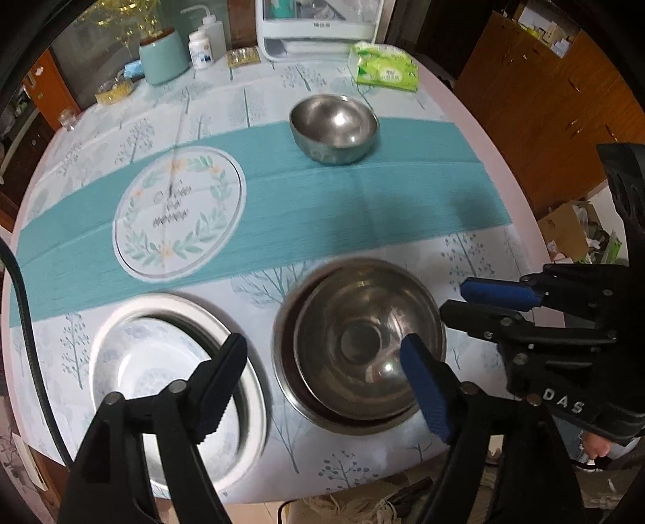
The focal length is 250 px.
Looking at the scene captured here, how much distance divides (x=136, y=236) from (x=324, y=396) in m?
0.290

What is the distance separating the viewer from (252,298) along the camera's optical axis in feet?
0.804

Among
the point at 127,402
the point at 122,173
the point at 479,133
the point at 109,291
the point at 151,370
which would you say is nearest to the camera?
the point at 127,402

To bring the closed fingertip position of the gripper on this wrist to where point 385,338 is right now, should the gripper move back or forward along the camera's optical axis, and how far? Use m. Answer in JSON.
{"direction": "forward", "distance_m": 0.086}

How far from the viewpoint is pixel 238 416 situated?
0.184 meters

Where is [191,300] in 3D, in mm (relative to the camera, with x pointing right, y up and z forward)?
(-138, -30, 237)

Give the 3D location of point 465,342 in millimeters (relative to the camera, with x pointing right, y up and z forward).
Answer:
(169, -82, 248)

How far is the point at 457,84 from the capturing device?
142.0 centimetres

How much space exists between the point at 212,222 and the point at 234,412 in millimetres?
206

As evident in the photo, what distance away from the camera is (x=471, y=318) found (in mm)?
118

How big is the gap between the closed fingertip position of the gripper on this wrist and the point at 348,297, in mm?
85

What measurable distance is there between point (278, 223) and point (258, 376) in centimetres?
16.5

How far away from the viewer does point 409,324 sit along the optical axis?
0.209 metres

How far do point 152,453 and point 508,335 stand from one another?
1.134 ft

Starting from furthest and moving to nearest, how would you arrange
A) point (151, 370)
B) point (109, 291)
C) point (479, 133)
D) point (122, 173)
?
1. point (479, 133)
2. point (122, 173)
3. point (109, 291)
4. point (151, 370)

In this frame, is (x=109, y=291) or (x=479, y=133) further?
(x=479, y=133)

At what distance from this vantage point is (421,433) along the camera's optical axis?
0.703ft

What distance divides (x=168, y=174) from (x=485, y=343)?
1.568 ft

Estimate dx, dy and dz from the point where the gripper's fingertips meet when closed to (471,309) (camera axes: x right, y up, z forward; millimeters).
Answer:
(85, 14, -10)

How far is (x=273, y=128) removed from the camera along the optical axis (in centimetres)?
31.8

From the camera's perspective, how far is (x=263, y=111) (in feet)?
1.084

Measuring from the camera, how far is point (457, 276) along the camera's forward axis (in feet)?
0.893

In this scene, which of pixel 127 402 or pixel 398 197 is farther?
pixel 398 197

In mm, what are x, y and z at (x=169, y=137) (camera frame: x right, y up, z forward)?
(-248, 222, 304)

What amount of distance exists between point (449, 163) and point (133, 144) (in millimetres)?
540

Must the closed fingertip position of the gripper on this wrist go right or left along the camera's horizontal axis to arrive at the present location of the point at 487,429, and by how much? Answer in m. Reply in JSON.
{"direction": "right", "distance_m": 0.053}

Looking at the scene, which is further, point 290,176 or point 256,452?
point 290,176
